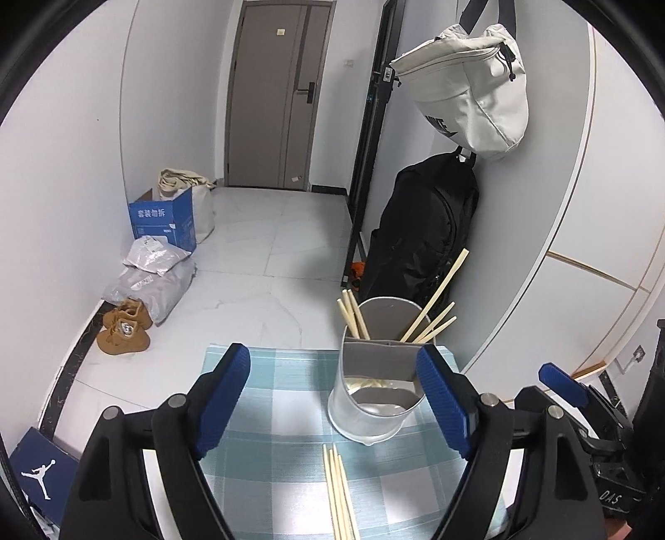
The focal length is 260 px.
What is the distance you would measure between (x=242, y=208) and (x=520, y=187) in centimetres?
194.4

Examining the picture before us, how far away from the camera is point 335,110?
77.30 inches

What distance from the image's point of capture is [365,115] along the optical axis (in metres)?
1.777

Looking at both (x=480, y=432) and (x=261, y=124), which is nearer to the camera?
(x=480, y=432)

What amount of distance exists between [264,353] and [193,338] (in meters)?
0.649

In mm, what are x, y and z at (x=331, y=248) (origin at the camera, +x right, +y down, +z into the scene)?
(-3, -217, 1585)

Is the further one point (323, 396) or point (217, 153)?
point (217, 153)

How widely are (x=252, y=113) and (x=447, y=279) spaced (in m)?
2.446

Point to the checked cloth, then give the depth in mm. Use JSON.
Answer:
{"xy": [286, 391], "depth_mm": 365}

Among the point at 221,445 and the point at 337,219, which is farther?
the point at 337,219

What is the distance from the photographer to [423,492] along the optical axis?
246 millimetres

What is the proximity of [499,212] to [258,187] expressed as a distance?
2.406m

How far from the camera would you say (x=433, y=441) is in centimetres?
31.3

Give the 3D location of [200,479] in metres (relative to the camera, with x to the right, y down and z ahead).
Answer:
(-0.033, 0.048, 0.043)

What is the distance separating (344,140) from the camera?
84.47 inches

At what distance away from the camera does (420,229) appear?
46.4 centimetres

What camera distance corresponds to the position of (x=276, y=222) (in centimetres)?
179.2

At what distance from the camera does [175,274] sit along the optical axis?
100.4 centimetres
